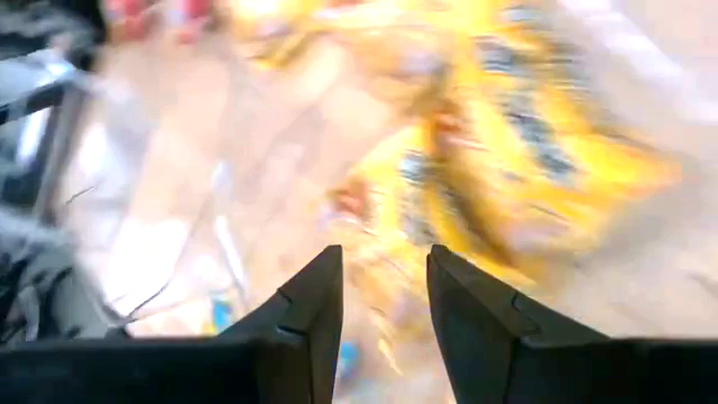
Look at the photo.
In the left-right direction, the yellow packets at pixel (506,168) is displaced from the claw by 6.6 cm to the right.
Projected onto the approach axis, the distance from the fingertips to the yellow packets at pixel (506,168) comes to 8.7 cm.
